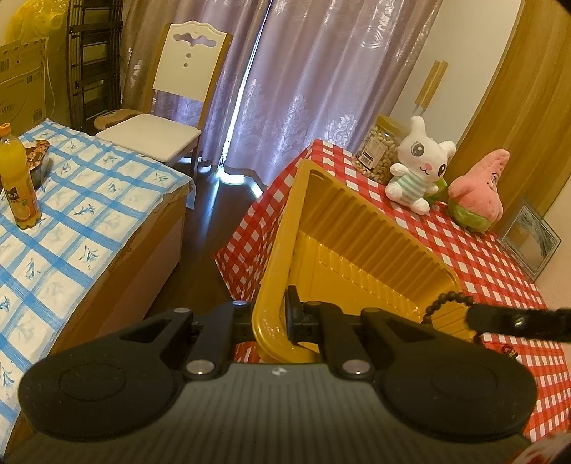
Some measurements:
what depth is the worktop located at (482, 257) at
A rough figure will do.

53 cm

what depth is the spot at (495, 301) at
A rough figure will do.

41 cm

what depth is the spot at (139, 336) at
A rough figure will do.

7 cm

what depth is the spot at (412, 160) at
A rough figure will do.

48 cm

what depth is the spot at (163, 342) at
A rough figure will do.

7 cm

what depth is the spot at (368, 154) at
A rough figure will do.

55 cm

